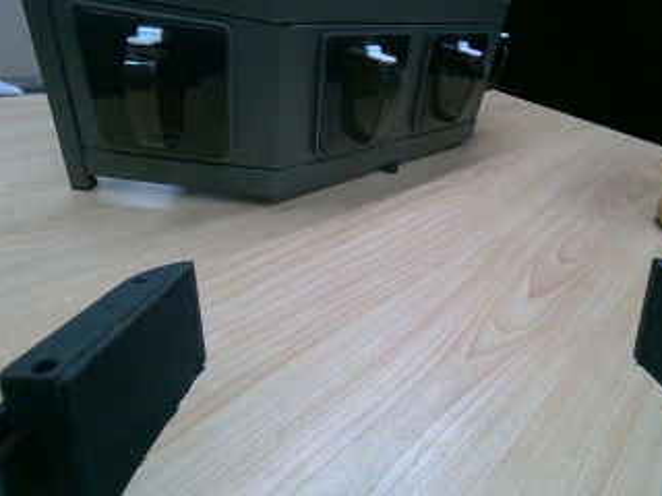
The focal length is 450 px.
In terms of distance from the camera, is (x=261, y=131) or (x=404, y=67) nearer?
(x=261, y=131)

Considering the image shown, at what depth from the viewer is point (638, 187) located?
0.432 m

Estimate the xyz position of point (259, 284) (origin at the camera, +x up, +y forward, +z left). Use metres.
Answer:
(-0.021, 0.263, 0.040)

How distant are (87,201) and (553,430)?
1.039 feet

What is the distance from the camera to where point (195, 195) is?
344 millimetres

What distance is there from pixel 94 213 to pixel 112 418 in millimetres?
274

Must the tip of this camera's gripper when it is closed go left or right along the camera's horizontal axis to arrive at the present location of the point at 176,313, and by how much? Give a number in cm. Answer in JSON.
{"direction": "left", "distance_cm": 4.9}

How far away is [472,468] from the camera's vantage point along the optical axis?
176mm

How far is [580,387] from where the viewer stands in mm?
214

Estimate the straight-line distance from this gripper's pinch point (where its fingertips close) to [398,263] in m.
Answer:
0.180

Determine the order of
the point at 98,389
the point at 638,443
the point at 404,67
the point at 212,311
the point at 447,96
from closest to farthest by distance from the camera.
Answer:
the point at 98,389 < the point at 638,443 < the point at 212,311 < the point at 404,67 < the point at 447,96

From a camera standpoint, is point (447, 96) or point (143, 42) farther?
point (447, 96)

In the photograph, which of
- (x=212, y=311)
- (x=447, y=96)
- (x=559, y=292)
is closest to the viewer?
(x=212, y=311)

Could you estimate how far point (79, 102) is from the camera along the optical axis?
0.974 ft

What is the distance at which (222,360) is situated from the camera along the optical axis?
0.213 m

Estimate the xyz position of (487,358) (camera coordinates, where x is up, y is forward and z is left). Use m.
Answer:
(-0.057, 0.226, -0.081)

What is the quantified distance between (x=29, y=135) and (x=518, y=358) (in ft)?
1.388

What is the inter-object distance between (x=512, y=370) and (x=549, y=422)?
0.031 m

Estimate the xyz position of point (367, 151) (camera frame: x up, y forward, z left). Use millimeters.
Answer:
(80, 374, -31)

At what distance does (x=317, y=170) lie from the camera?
0.345m

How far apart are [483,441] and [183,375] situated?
0.144 metres

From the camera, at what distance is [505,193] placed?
39.2 centimetres

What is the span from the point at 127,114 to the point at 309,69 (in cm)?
11.9

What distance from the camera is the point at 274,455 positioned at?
0.576 feet

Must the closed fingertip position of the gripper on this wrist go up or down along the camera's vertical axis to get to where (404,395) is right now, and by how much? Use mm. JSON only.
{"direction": "down", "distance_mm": 60}

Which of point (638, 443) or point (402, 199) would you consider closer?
point (638, 443)

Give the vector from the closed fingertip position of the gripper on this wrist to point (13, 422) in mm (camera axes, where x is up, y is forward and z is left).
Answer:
(-15, -51, 61)
